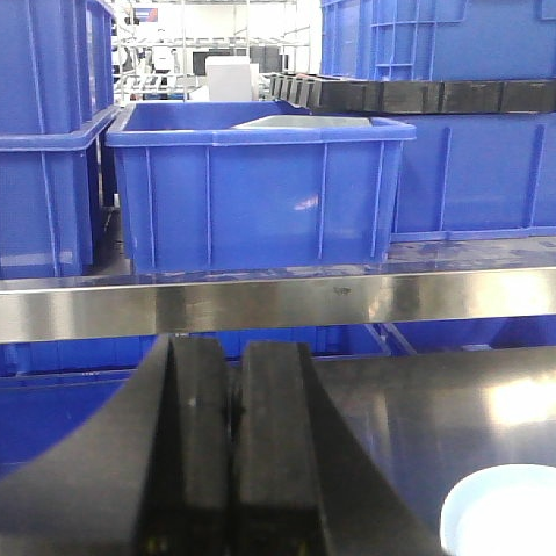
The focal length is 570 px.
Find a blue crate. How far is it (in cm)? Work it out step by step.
Position in the image: (219, 196)
Edge pixels: (119, 188), (395, 179)
Apparent span = √((395 − 119)² + (188 − 179)²) = 276 px
Physical span ≈ 31.1 cm
Distance = focal length × physical span ÷ apparent span = 570 × 31.1 ÷ 276 = 64.2 cm
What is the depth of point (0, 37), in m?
0.57
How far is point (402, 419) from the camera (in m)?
0.55
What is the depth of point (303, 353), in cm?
11.0
